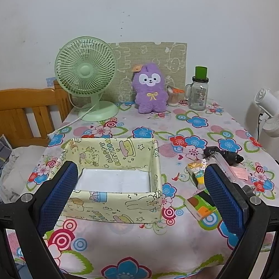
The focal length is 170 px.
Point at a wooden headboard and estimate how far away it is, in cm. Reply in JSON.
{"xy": [11, 110], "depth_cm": 75.7}
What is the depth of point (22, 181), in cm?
44.7
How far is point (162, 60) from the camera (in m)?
0.758
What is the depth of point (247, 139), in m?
0.501
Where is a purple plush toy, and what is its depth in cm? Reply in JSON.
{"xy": [151, 93], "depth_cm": 68.8}
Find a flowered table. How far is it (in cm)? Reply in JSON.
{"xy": [127, 235], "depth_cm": 25.3}
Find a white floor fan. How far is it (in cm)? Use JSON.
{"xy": [276, 114], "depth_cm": 70.0}
